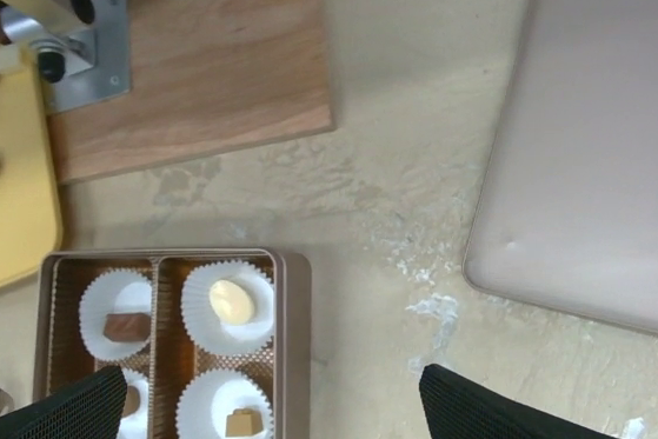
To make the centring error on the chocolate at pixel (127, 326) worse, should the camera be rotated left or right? right
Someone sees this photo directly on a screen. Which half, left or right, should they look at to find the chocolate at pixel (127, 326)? left
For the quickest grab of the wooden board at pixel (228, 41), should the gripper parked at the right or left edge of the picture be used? left
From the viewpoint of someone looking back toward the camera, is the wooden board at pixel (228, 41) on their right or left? right
